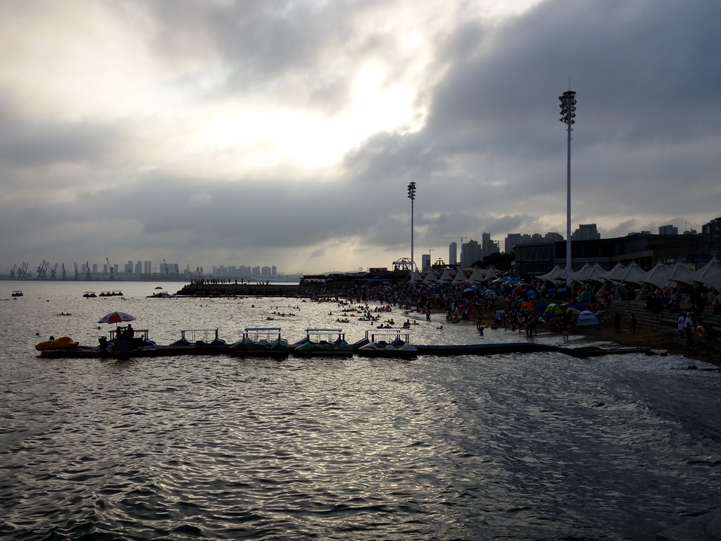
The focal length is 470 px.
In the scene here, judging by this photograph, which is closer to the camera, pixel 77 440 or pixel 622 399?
pixel 77 440

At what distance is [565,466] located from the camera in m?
13.9

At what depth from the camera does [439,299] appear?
7944cm

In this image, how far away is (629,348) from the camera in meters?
30.5

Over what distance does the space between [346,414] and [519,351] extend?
765 inches

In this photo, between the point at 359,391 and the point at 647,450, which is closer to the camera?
the point at 647,450

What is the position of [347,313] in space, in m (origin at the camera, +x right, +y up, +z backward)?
(-2.13, -6.97, -77.44)

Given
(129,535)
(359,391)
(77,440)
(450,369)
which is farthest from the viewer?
(450,369)

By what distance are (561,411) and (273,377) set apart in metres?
15.7

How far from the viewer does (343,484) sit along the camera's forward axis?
510 inches

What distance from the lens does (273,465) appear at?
47.0 feet

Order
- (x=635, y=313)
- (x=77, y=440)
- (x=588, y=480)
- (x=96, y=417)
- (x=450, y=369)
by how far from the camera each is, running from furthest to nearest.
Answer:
(x=635, y=313)
(x=450, y=369)
(x=96, y=417)
(x=77, y=440)
(x=588, y=480)

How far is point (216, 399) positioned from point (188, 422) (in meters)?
3.53

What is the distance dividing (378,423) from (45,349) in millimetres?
30180

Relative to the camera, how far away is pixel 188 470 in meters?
14.1

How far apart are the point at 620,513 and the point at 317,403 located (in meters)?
13.1

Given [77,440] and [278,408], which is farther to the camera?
[278,408]

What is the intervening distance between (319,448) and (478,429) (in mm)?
5952

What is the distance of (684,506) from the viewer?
11.5 m

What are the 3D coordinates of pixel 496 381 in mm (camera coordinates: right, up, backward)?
(7284, -5959, -25438)

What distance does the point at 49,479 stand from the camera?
1368 cm

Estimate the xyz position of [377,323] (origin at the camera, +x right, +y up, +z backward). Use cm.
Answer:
(213, -684, -6091)

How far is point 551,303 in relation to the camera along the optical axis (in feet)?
152
